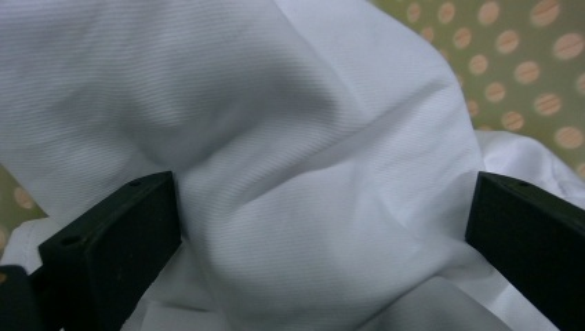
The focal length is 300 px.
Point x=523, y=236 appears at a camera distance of 7.3 cm.
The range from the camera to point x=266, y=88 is 7.5 cm.
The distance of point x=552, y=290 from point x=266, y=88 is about 8.0 cm.
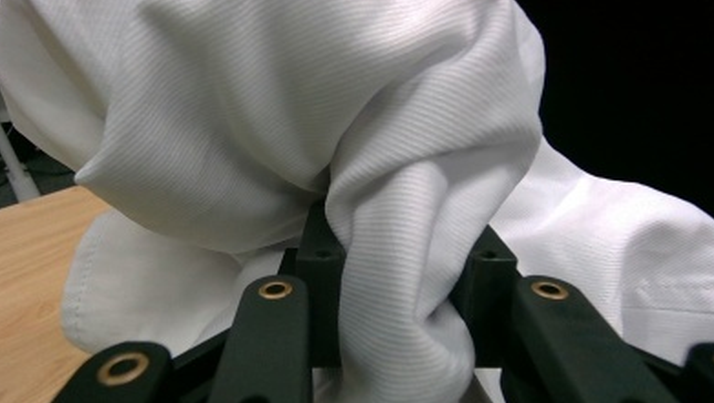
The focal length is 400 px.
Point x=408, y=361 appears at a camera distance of 6.7 cm.
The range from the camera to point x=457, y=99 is 6.9 cm.
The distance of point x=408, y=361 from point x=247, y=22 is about 6.5 cm.
